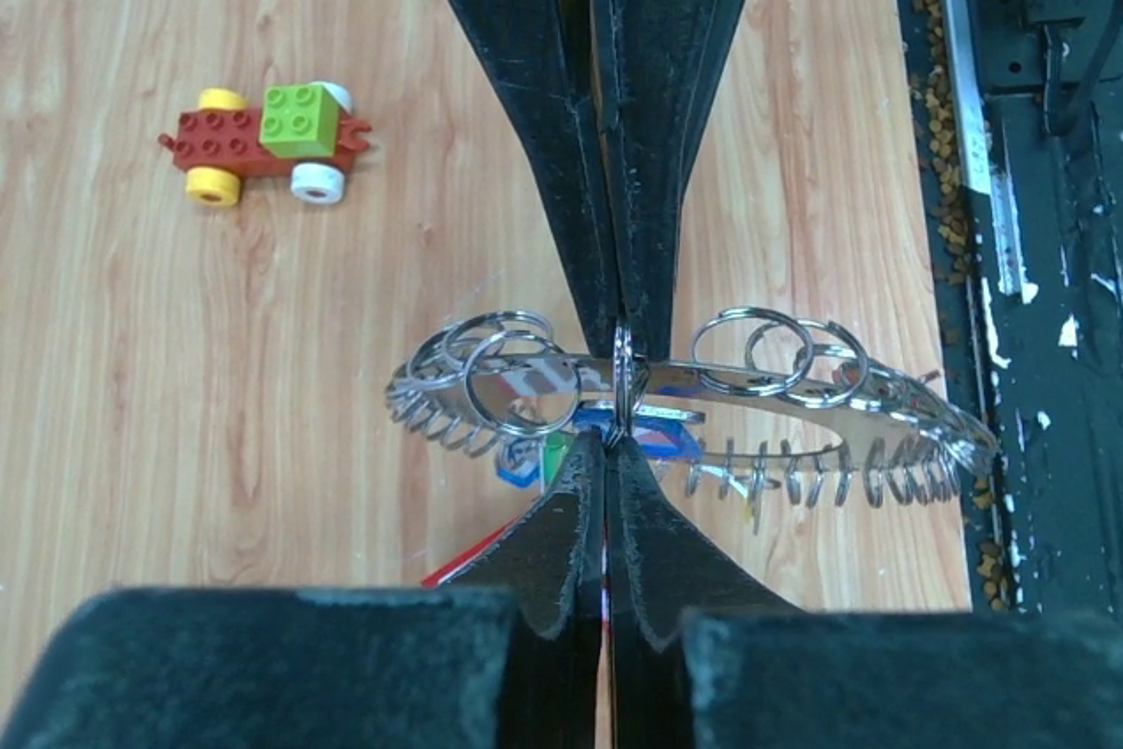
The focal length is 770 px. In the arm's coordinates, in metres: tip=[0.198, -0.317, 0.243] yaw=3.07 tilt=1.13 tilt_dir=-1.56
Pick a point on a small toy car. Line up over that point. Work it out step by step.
Small toy car: pixel (290, 140)
Spot straight below the gripper: (691, 506)
Offset right in the image ≈ -0.198 m
Offset up in the image ≈ 0.181 m
Image right, in the arm's axes = (cos(yaw), sin(yaw)) = (cos(3.07), sin(3.07)) = (-0.997, 0.072)
Image up, in the arm's axes = (-sin(yaw), cos(yaw)) = (-0.072, -0.997)
Move = offset right · image right + offset up · image up = -0.198 · (-0.997, 0.072) + 0.181 · (-0.072, -0.997) = (0.184, -0.195) m
Goal = tip + move = (0.198, -0.317) + (0.184, -0.195) = (0.382, -0.512) m
Distance to move = √(0.184² + (-0.195)²) = 0.268 m
Lined up to begin with (within 0.02 m)? 0.268 ≥ 0.02, so no
